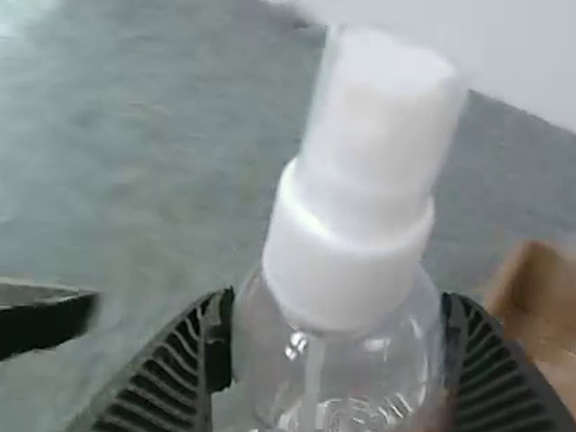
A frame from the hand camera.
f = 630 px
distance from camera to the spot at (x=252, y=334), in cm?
Looking through the camera, the spot at (x=252, y=334) is about 12.3 centimetres away.

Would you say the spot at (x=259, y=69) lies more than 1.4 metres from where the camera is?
Nope

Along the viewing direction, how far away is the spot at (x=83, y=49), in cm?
The range from the camera to the spot at (x=83, y=49) is 56.1 centimetres.

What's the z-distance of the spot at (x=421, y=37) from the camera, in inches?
Measured from the camera, the spot at (x=421, y=37) is 22.0 inches away.

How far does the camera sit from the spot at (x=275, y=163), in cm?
The spot at (x=275, y=163) sits 47.4 centimetres from the camera.

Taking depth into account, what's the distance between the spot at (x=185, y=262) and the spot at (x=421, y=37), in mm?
The Euclidean distance from the spot at (x=185, y=262) to the spot at (x=421, y=37) measures 304 millimetres.

